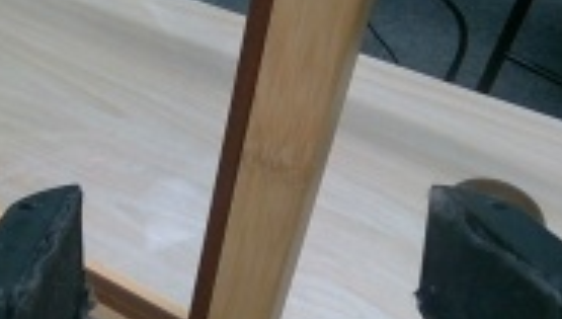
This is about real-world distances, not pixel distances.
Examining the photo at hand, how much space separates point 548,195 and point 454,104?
0.247 ft

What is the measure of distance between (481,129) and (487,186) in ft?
0.138

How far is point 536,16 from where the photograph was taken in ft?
4.856

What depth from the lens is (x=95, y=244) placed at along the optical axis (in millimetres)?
211

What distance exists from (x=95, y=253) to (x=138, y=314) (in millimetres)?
26

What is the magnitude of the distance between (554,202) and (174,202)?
0.235 metres

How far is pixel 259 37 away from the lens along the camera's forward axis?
0.148 metres

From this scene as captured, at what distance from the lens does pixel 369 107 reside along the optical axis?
1.302 feet

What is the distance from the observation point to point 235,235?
0.171 meters

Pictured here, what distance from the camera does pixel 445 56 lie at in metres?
1.392

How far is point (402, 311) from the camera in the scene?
311 millimetres

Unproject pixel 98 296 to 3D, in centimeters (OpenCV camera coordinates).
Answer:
(-5.9, 4.4, 20.6)

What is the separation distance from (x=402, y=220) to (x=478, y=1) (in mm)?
1269

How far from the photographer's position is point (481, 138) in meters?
0.385

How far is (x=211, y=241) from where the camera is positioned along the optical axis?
0.177 metres

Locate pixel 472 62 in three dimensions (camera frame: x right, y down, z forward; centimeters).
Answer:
(37.4, -19.1, 137.9)

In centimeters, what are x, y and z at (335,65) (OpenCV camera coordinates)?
(1.1, -2.0, 14.3)

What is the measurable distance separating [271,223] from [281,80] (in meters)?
0.037

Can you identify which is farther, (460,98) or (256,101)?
(460,98)
